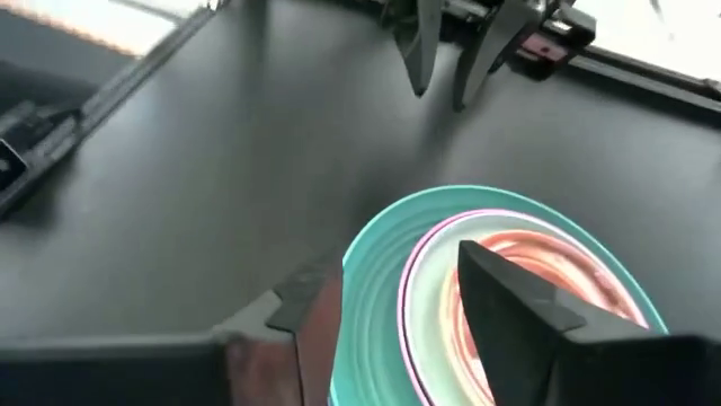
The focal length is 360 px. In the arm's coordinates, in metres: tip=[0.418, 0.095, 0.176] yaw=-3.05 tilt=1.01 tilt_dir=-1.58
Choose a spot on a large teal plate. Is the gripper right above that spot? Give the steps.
Large teal plate: at (377, 281)
Going straight down, the gripper lands at: (337, 367)
Gap right in the image ≈ 0.025 m
Gap up in the image ≈ 0.055 m
Image right, in the arm's axes = (cos(yaw), sin(yaw)) = (cos(-3.05), sin(-3.05)) = (-0.996, -0.091)
Image up, in the arm's axes = (-sin(yaw), cos(yaw)) = (0.091, -0.996)
Move = gap right · image right + gap up · image up = 0.025 · (-0.996, -0.091) + 0.055 · (0.091, -0.996) = (-0.020, -0.057) m
Target = tip + move = (0.418, 0.095) + (-0.020, -0.057) = (0.398, 0.038) m
Distance to move = √((-0.020)² + (-0.057)²) = 0.060 m
Lined up (within 0.02 m)? 0.060 ≥ 0.02, so no
